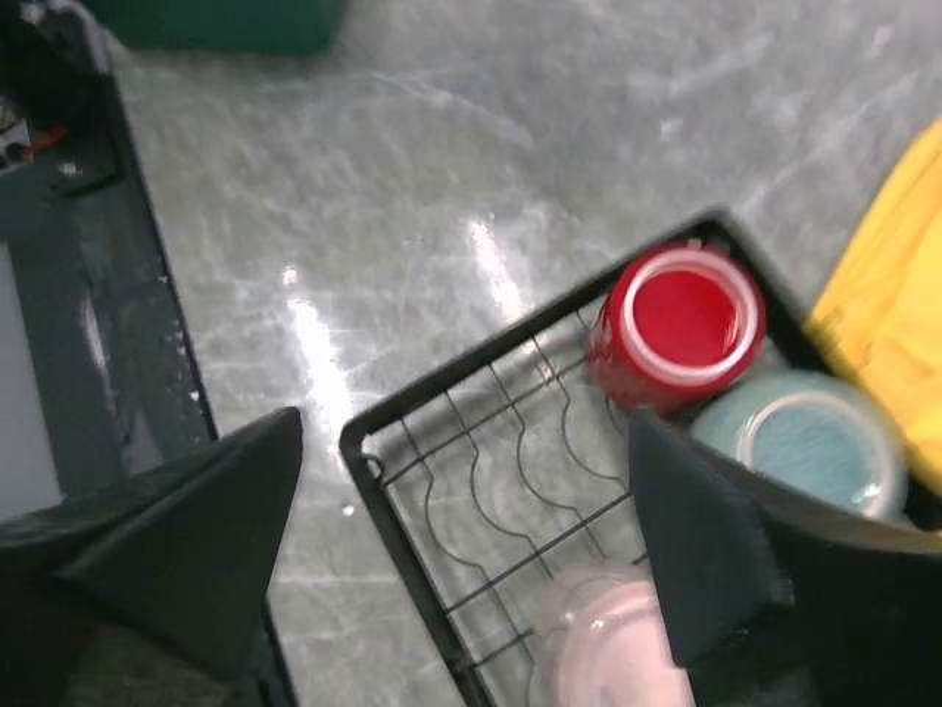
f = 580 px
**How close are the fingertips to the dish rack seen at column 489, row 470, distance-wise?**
10 in.

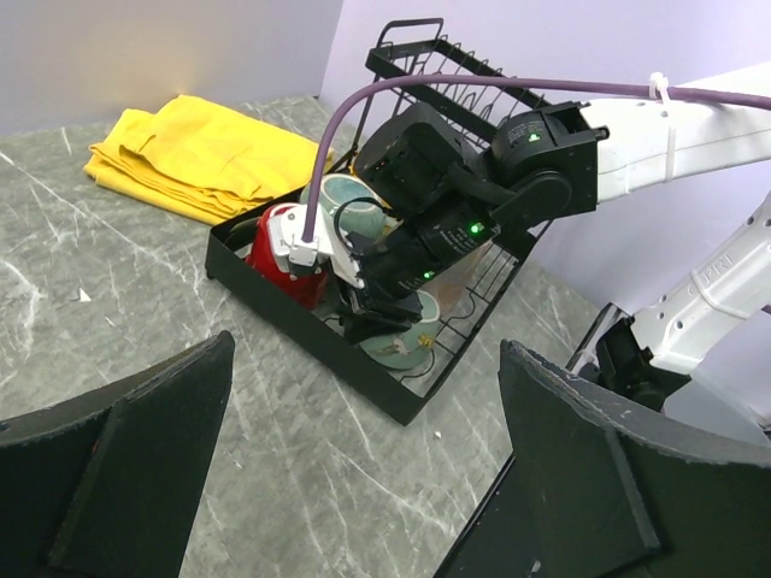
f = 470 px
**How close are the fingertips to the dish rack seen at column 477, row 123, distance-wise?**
16 in.

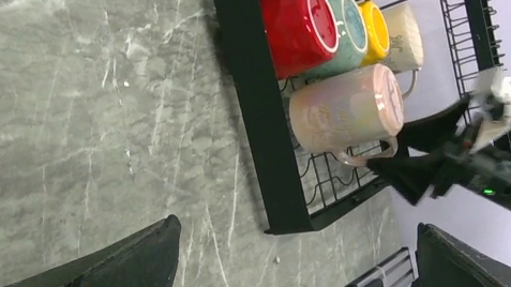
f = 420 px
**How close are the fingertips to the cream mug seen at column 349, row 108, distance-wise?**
13 in.

